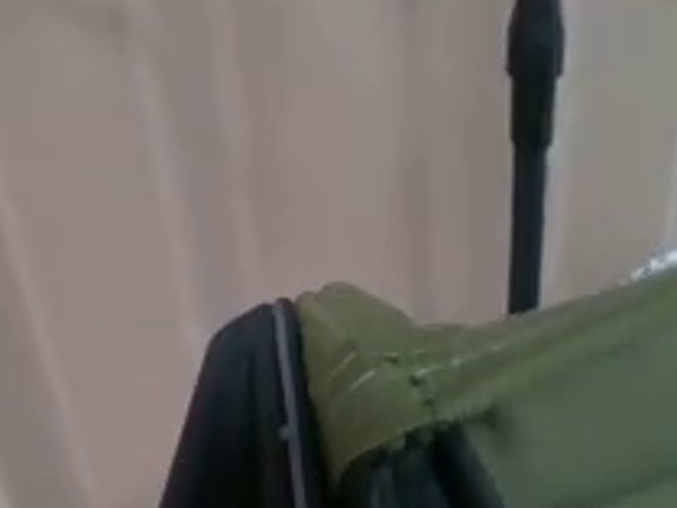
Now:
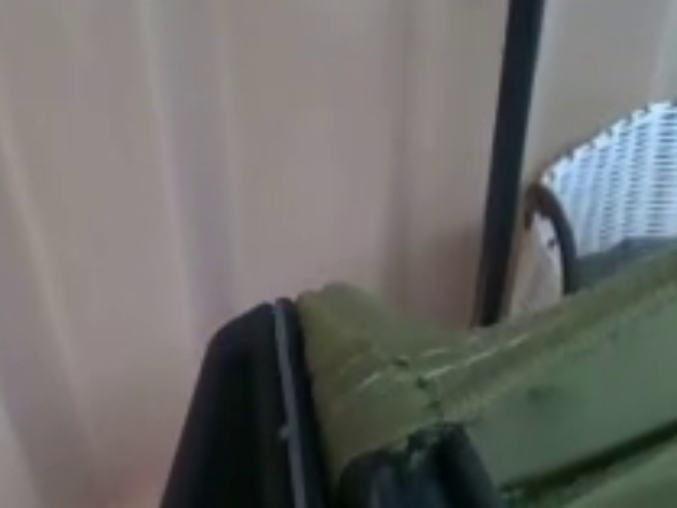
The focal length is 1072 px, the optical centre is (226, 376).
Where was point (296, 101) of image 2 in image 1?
[315, 268]
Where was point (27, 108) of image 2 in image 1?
[55, 285]
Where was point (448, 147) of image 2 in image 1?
[468, 305]
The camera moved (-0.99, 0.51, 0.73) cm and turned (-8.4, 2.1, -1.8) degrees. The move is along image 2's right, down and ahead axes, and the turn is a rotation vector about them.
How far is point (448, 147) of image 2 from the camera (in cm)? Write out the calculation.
Same point in image 1: (468, 305)
Lens distortion: small
Corrected for the turn = (468, 305) rotated by (8.4, -2.1, 1.8) degrees = (436, 153)
Shift in x = 436 − 448 = -12 px
Pixels from centre = 436 − 226 = 210 px
Depth = (focal length × move right − pixels from centre × move ahead) / shift = (1072 × (-0.99) − 210 × 0.73) / (-12) = (-1061.28 − 153.3) / (-12) = -1214.58 / (-12) = 101.2 cm
